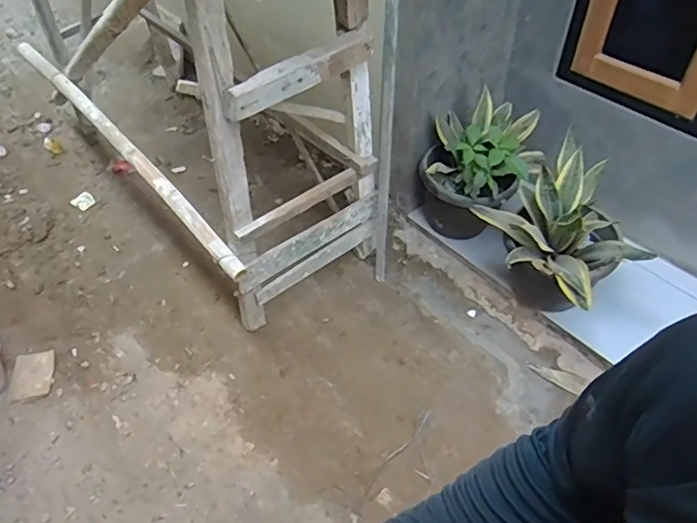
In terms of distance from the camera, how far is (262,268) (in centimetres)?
161.7

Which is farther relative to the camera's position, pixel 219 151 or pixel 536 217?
pixel 536 217

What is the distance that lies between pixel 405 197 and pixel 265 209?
2.092 ft

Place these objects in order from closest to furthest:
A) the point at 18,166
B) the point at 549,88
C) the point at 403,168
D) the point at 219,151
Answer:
the point at 219,151 < the point at 549,88 < the point at 403,168 < the point at 18,166

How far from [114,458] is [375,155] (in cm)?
118.8

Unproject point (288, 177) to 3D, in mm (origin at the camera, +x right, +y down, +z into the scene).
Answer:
(-259, -359, 2290)

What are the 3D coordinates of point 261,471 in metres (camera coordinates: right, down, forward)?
(-0.246, 0.595, 1.511)

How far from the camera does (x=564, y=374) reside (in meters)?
1.610

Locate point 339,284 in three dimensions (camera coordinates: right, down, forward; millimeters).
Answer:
(-33, 81, 1907)

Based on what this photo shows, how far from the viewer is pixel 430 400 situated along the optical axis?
164.0 cm

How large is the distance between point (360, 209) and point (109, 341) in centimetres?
95.2

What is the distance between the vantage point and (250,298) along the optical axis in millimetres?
1659

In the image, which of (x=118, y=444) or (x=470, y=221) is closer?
(x=118, y=444)

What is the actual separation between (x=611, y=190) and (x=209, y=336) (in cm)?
137.1

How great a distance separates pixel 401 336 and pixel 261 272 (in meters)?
0.503

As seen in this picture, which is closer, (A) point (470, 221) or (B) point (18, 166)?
(A) point (470, 221)

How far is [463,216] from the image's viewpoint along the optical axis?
5.843 ft

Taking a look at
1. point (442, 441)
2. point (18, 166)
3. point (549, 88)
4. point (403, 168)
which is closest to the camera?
point (442, 441)

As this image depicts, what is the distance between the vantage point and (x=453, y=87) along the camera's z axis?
5.715ft

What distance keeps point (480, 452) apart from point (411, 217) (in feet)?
2.852

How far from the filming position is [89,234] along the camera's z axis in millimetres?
2087

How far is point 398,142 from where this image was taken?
6.027 feet

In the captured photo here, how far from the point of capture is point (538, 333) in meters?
1.703
